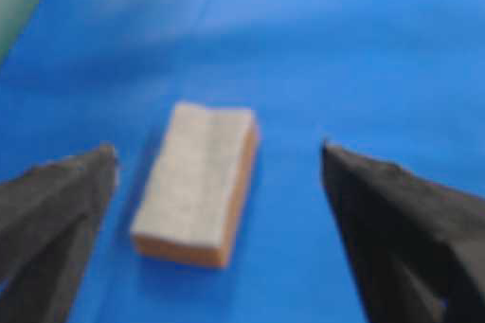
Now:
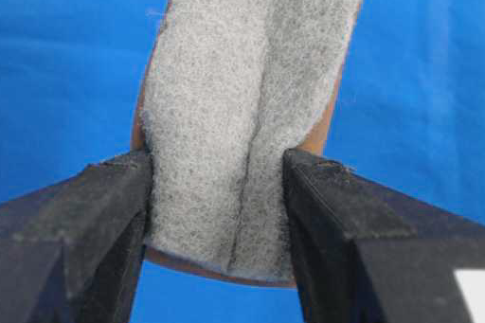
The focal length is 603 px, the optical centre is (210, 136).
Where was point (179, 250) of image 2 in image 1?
moved
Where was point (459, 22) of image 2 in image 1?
out of view
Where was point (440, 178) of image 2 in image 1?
out of view
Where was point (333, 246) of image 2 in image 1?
on the gripper
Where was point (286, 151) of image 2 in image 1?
moved
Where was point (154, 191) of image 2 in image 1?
moved
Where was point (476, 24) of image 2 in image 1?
out of view
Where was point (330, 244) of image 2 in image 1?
on the gripper
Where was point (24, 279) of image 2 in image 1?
on the gripper
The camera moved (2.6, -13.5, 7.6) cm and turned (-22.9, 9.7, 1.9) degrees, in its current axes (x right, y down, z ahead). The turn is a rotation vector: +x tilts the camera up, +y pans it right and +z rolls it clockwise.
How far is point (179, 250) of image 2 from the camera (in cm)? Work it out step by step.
In image 1: it moved, so can't triangulate
Depth ≈ 15.0 cm
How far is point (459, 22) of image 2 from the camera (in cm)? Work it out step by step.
In image 1: out of view, so can't triangulate
Depth ≈ 32.3 cm
